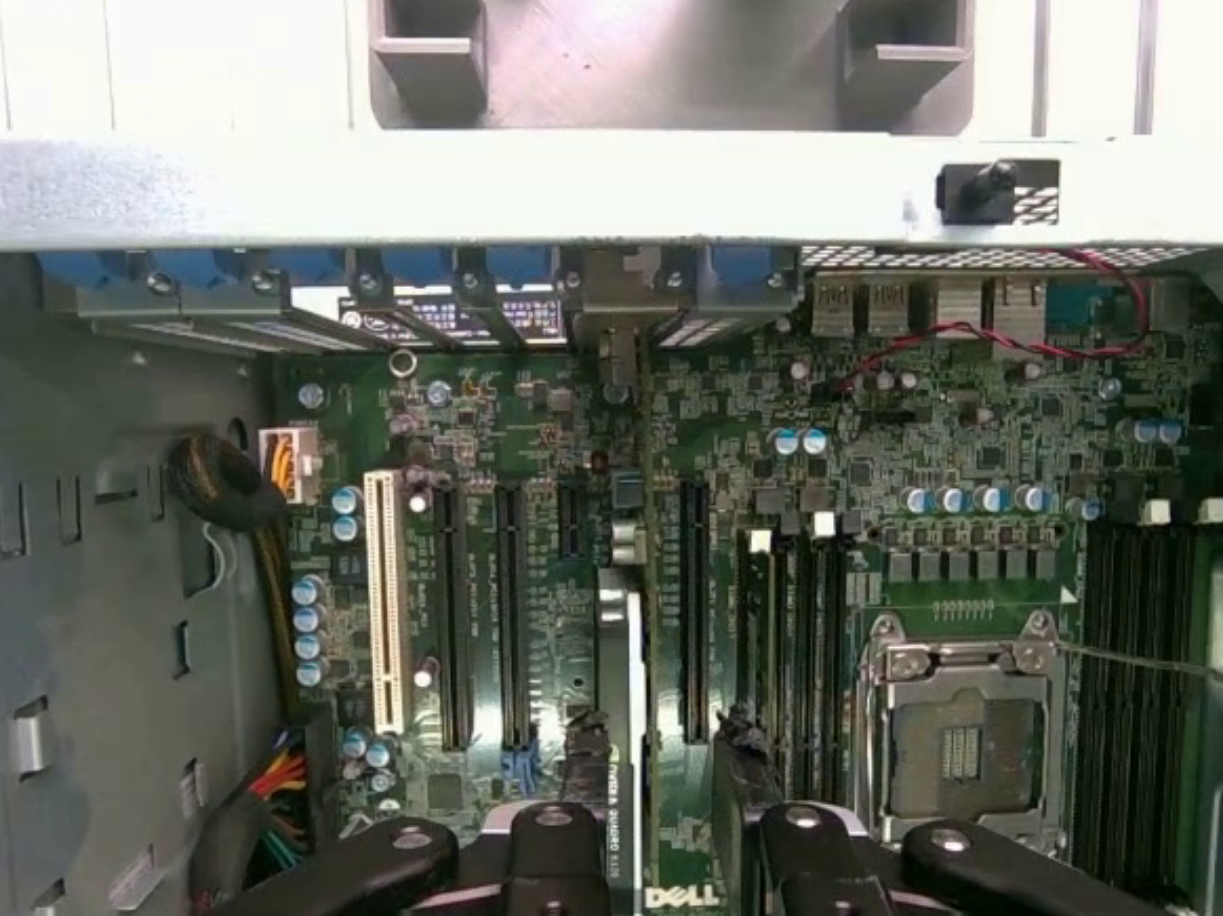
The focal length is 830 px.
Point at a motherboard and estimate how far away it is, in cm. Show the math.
Position in the image: (556, 563)
Edge pixels: (316, 697), (1084, 579)
Span in pixels = √((1084 - 316)² + (697 - 579)²) = 777 px
Physical span ≈ 27.0 cm
Depth = focal length · physical span / span in pixels = 830 · 27.0 / 777 = 28.8 cm
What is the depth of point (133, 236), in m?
0.12
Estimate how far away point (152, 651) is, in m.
0.21
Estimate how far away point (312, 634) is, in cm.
27.4
